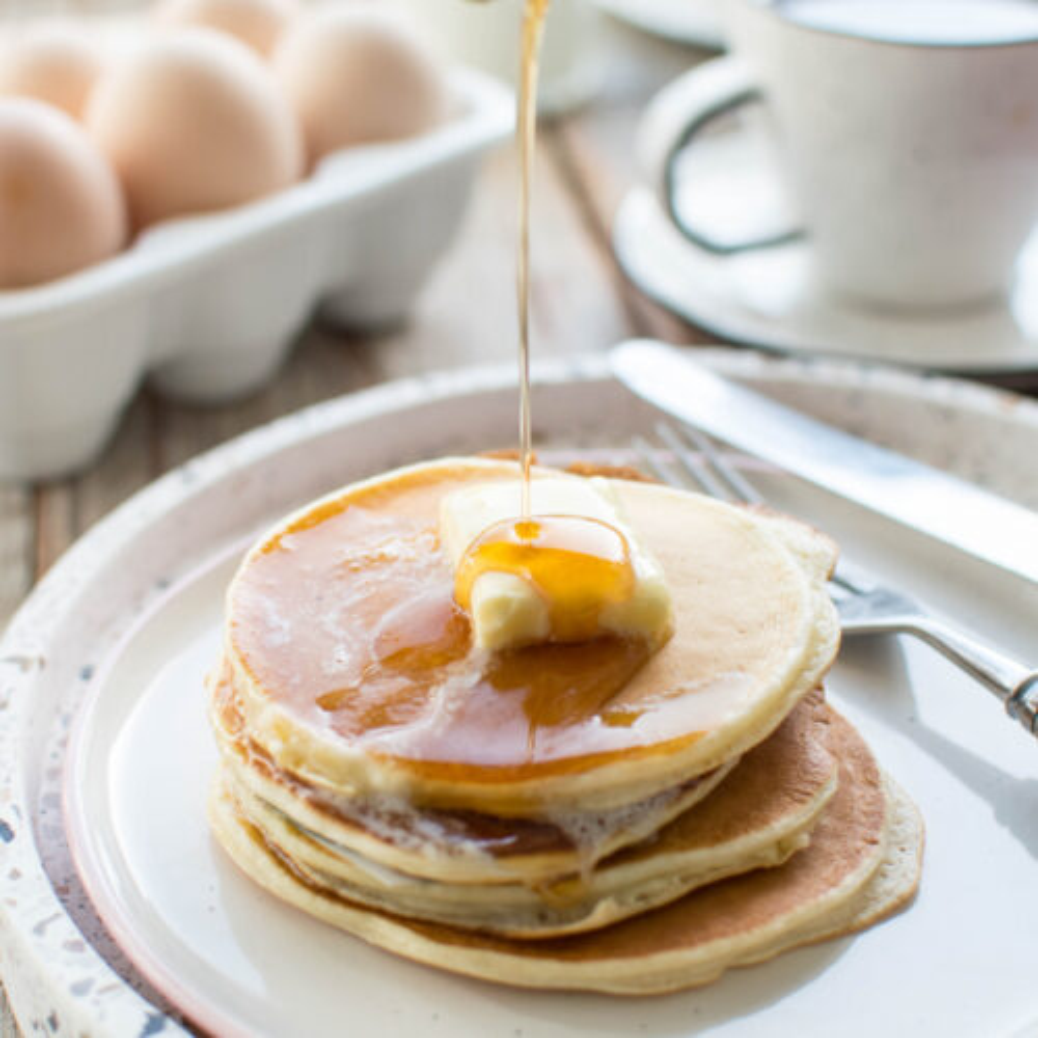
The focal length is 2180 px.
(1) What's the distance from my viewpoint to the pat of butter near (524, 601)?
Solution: Around 13.0 inches.
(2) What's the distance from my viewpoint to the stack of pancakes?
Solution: The depth is 12.5 inches.
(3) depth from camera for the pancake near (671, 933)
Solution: 12.7 inches.
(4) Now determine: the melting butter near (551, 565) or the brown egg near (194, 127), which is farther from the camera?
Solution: The more distant is the brown egg.
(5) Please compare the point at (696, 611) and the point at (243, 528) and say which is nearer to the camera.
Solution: The point at (696, 611) is closer.
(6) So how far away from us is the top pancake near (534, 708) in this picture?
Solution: Around 12.8 inches.
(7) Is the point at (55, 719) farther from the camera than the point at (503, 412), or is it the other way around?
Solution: The point at (503, 412), it's more distant.
